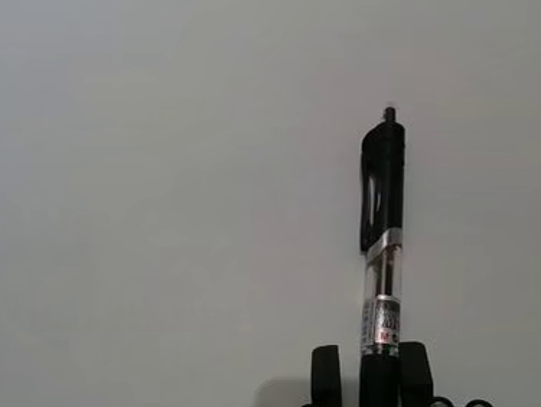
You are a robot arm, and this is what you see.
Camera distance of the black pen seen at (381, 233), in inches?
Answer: approximately 7.1 inches
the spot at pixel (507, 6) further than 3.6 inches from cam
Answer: yes
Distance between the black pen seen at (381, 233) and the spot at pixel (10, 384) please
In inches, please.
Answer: approximately 4.7 inches
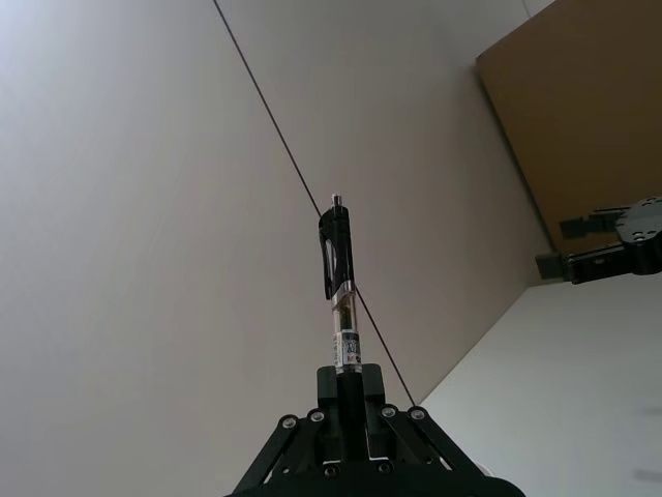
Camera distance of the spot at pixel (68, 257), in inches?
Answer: approximately 16.8 inches
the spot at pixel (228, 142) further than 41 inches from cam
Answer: no
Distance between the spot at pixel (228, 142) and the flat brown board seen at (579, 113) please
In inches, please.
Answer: approximately 28.5 inches
